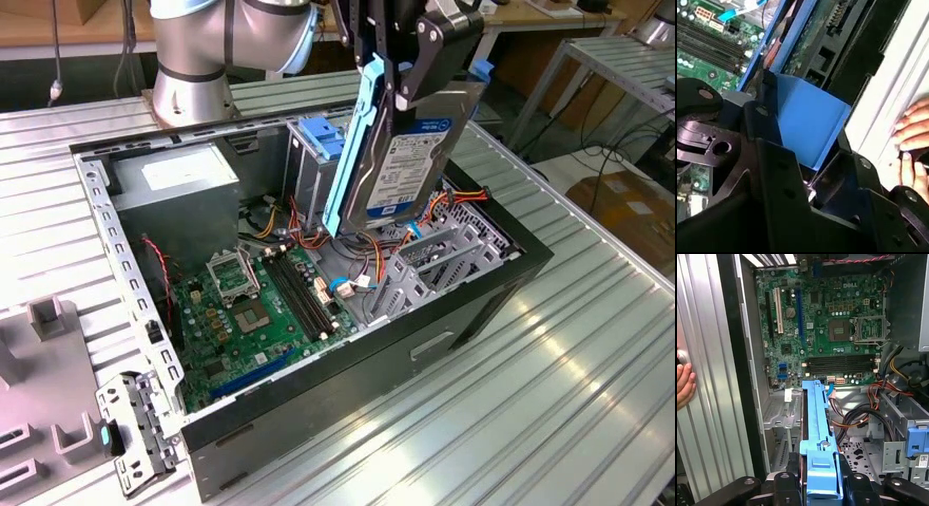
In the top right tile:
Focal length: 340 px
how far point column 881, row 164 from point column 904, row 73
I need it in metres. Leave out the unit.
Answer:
0.151
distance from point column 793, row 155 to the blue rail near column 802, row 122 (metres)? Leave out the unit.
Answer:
0.030
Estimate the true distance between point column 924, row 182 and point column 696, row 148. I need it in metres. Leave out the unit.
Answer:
0.476
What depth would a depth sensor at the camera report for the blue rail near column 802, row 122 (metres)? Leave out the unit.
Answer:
0.128
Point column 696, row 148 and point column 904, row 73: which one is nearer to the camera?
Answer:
point column 696, row 148
